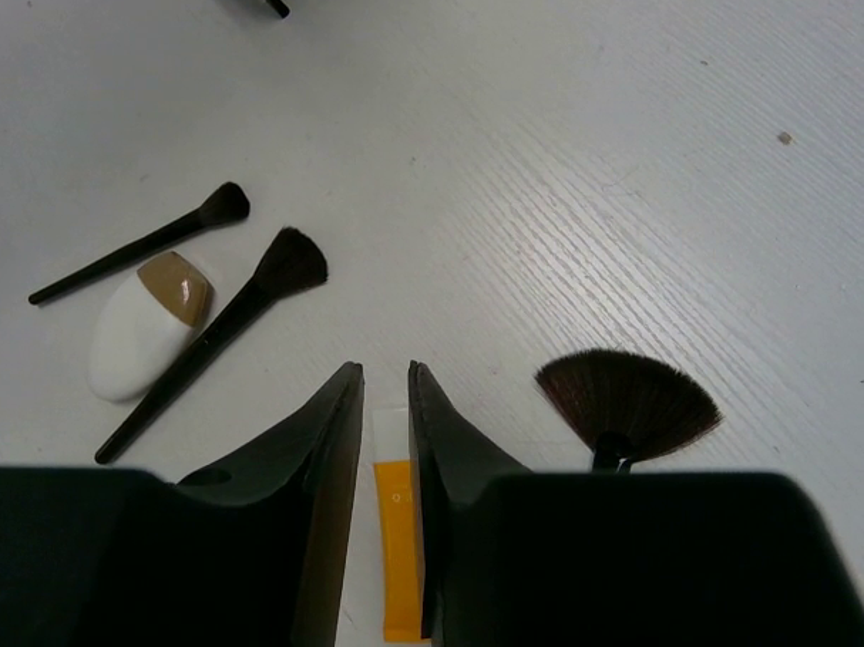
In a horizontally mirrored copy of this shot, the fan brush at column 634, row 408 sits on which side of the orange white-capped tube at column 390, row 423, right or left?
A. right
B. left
B
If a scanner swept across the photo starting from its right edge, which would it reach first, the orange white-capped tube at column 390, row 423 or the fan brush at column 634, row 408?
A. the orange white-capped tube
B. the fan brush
B
